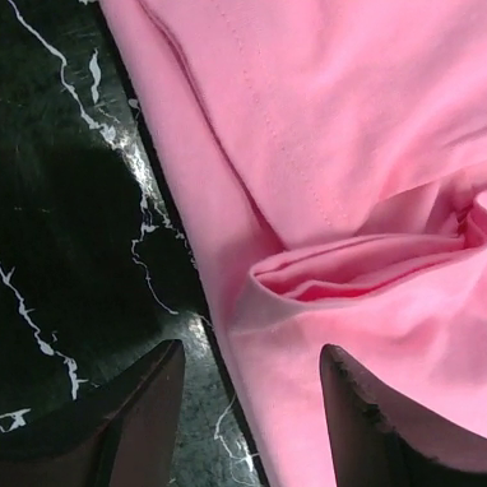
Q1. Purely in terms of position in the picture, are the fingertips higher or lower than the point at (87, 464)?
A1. Higher.

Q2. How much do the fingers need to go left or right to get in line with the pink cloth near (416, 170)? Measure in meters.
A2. 0.053 m right.

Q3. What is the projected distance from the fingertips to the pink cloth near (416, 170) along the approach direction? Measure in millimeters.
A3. Approx. 54 mm.

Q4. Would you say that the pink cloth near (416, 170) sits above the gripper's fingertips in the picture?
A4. Yes.

